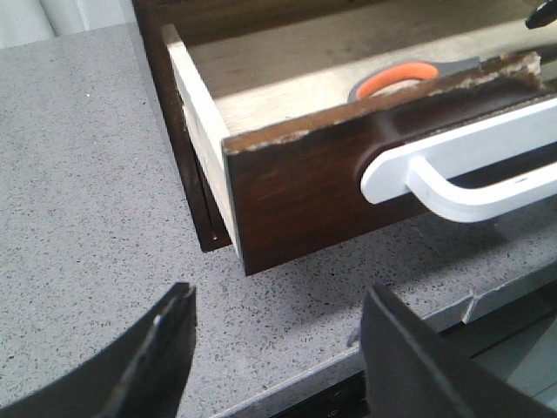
Q1. Which one is less deep in the scene, the surface at 353,252 or the surface at 496,380?
A) the surface at 496,380 B) the surface at 353,252
A1. A)

Q2. Is the surface at 264,279 farther from the camera than the surface at 115,94?
A) Yes B) No
A2. B)

Q3. Where along the depth axis is the surface at 338,142, counting from the camera?
A) 6.7 in B) 10.9 in
A3. A)

Q4. Given the surface at 31,207 and the surface at 388,53, return the one farther from the camera.
A) the surface at 31,207 B) the surface at 388,53
A4. A)

Q5. Let me check the distance from the surface at 338,142 to the surface at 115,94.
A) 6.9 in B) 27.4 in C) 11.0 in D) 17.3 in
A5. D)

Q6. Kindly provide the distance between the surface at 353,252 and the surface at 388,53.
A) 6.4 in B) 56.6 in C) 27.3 in D) 13.2 in
A6. A)

